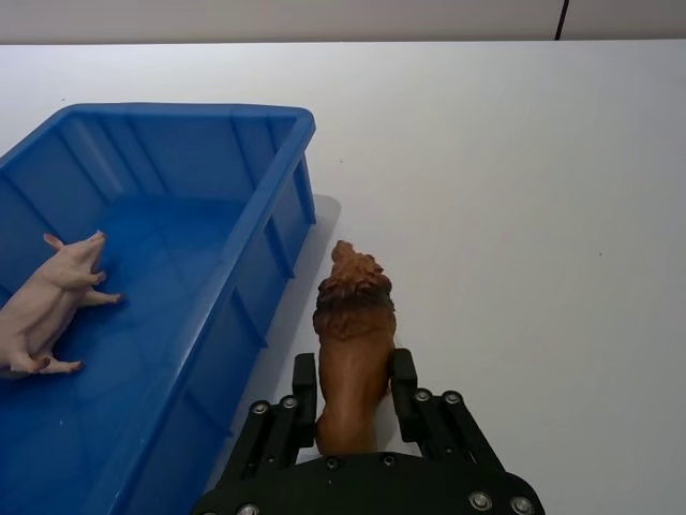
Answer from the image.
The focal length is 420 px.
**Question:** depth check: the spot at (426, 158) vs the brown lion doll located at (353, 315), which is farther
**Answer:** the spot at (426, 158)

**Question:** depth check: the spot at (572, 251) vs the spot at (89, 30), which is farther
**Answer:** the spot at (89, 30)

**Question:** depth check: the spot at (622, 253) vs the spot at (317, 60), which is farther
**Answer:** the spot at (317, 60)

